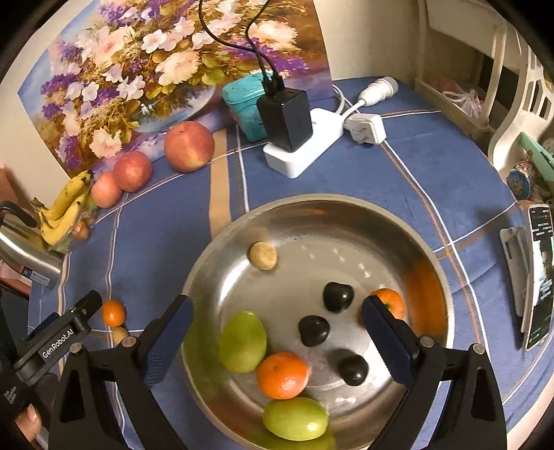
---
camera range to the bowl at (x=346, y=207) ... 7.2 inches.
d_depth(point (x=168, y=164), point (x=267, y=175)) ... 2.8 inches.
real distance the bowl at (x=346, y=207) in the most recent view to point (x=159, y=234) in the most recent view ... 9.1 inches.
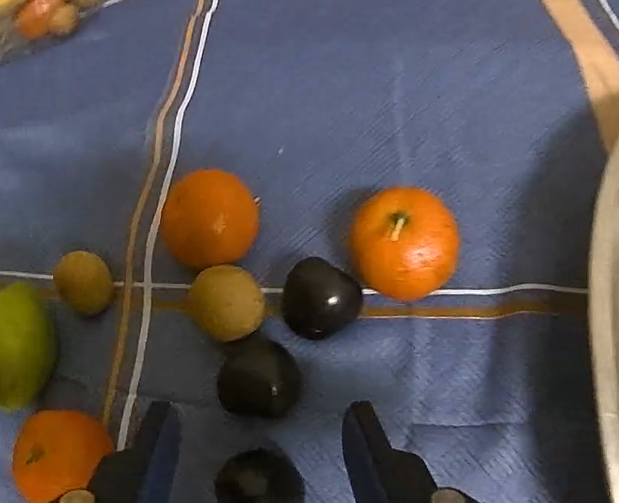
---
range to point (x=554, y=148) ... 6.6 inches.
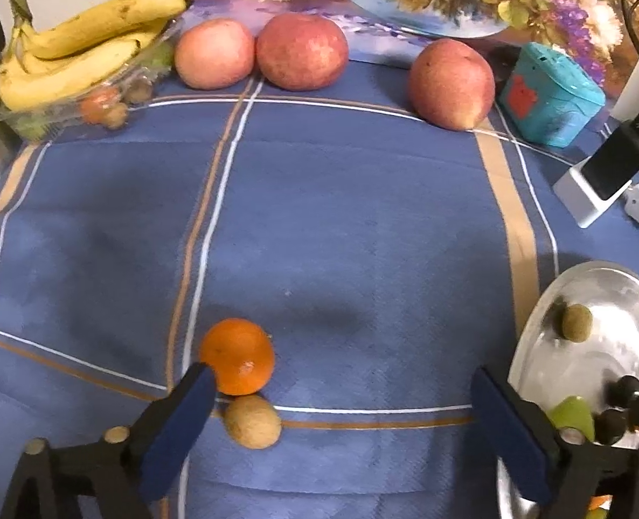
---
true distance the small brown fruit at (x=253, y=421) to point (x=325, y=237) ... 4.3 inches.
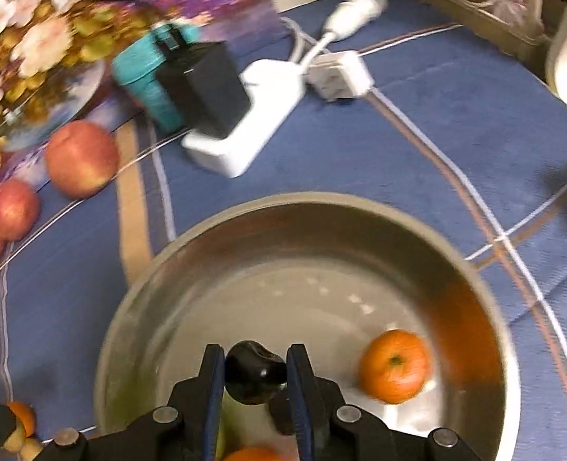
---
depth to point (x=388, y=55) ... 11.1 inches.
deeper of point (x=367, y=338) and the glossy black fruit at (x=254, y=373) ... Point (x=367, y=338).
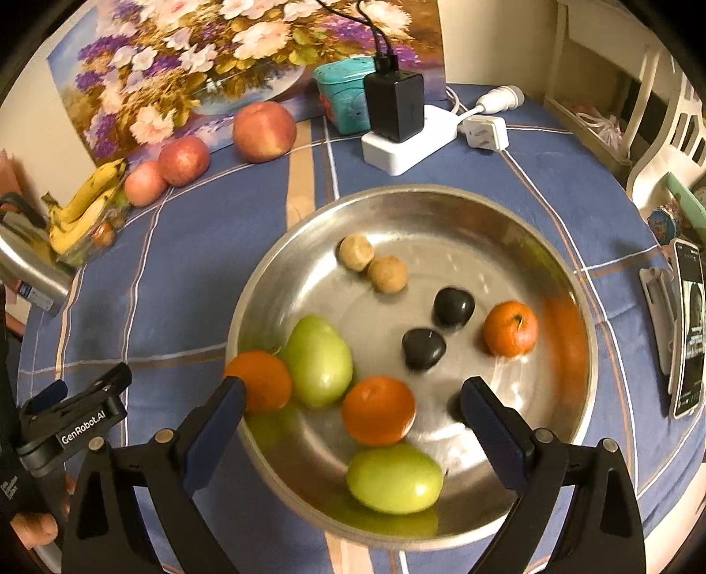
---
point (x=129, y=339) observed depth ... 8.2 inches.
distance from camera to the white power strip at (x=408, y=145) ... 8.6 inches.
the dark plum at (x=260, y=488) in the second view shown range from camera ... 4.7 inches.
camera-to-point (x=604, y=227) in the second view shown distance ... 4.8 inches.
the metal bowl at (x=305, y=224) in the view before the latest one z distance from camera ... 7.4 inches.
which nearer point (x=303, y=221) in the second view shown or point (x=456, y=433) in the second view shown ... Point (x=456, y=433) in the second view shown.
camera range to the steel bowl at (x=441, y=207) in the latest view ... 7.3 inches.
